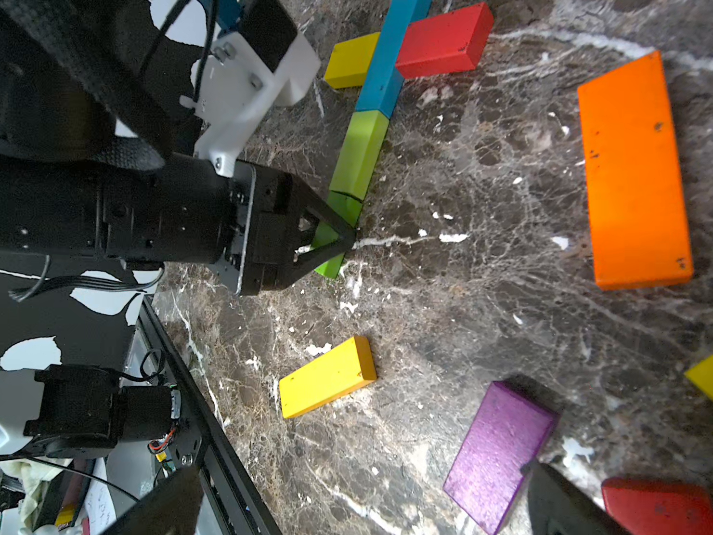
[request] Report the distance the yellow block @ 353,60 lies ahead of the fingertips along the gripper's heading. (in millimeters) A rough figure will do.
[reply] 264
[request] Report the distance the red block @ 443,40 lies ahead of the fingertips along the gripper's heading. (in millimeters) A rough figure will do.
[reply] 193
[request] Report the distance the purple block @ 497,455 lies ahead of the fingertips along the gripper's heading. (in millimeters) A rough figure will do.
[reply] 40
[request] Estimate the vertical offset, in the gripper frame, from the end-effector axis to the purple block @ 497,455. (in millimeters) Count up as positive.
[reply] -39
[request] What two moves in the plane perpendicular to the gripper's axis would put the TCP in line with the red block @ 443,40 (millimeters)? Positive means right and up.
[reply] 53, 133
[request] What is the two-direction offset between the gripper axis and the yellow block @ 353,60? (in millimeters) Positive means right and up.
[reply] -7, 132
